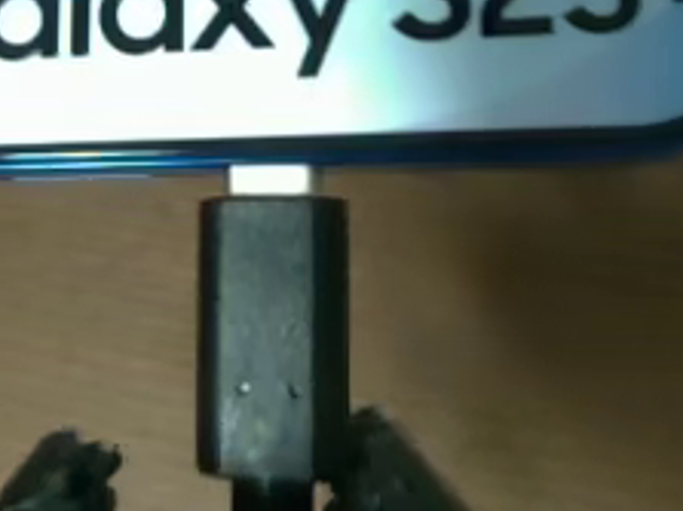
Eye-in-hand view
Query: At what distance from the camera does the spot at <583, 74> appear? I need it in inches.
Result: 2.9 in.
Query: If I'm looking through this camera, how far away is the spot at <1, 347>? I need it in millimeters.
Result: 265 mm.
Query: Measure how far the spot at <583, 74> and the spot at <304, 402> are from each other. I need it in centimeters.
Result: 3.2 cm.
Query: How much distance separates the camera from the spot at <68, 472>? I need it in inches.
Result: 3.3 in.
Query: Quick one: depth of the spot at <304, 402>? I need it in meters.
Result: 0.078 m.
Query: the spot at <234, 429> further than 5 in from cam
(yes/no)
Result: No.
